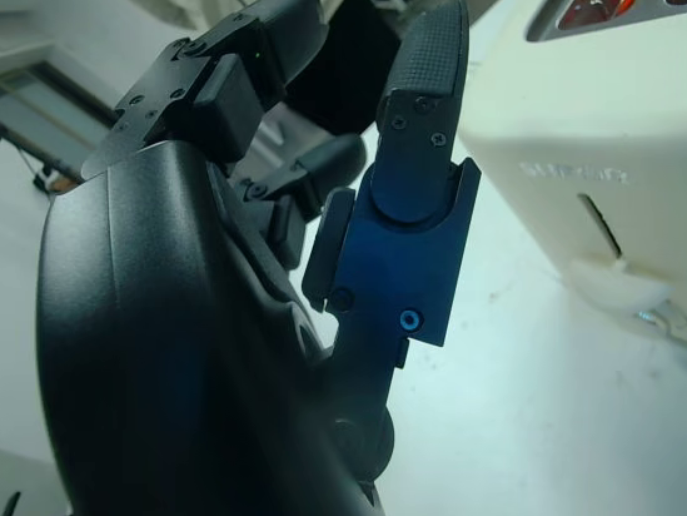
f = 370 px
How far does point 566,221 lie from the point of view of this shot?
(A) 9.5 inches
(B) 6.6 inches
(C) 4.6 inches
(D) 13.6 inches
B
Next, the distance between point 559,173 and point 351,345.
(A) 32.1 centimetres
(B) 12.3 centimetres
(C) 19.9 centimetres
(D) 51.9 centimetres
B
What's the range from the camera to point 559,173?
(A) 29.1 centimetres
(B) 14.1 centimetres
B
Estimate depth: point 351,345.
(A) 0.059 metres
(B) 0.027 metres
A
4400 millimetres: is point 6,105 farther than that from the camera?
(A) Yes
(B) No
B
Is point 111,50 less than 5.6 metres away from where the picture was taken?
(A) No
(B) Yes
B
